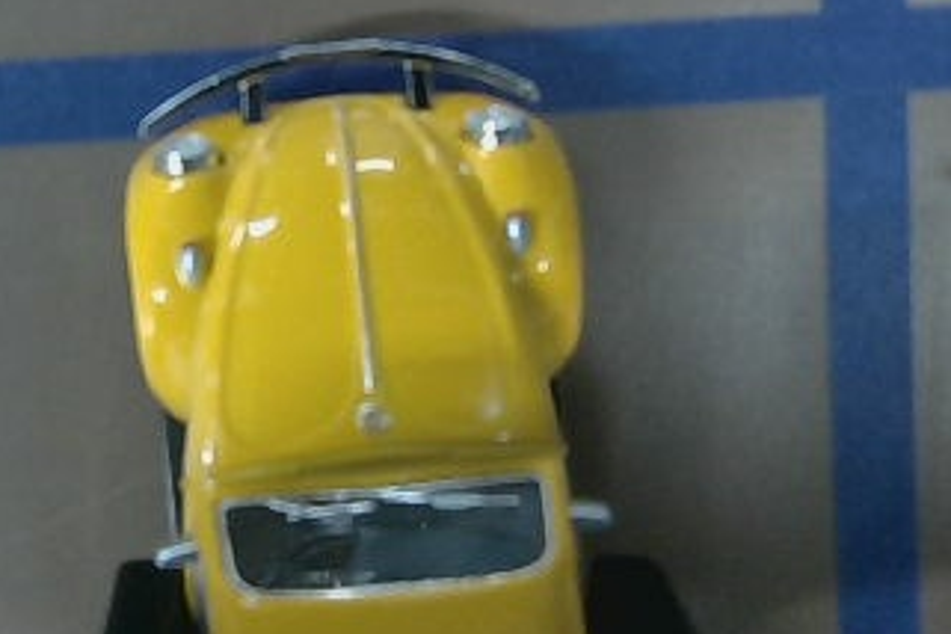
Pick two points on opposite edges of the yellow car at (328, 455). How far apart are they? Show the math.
Physical size: about 3.7 cm
Opposite edges: (182, 462), (564, 445)
Size in pixels = sqrt((564 - 182)^2 + (462 - 445)^2) = 382 px
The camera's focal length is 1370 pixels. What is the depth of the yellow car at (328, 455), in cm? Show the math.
Distance from the camera = focal length * physical size / size in pixels = 1370 * 3.7 / 382 = 13.3 cm
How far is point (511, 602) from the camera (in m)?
0.123
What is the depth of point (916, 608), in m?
0.169
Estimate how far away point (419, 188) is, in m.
0.139
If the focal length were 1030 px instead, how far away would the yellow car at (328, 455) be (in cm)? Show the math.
Distance from the camera = focal length * physical size / size in pixels = 1030 * 3.7 / 382 = 10.0 cm
